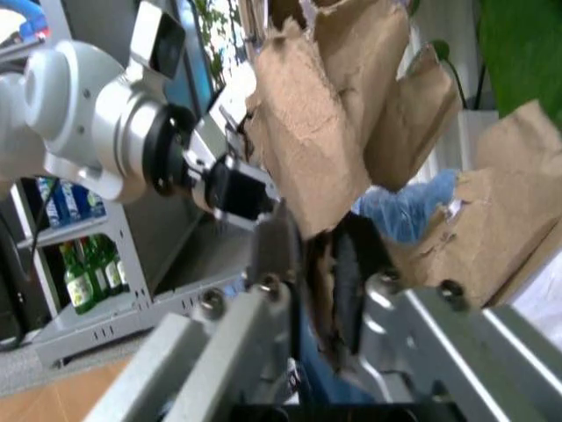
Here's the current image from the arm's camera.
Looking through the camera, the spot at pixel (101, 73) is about 27.6 cm away.
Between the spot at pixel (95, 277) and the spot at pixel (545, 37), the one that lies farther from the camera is the spot at pixel (95, 277).
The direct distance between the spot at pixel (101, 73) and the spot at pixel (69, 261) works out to 112.5 cm.
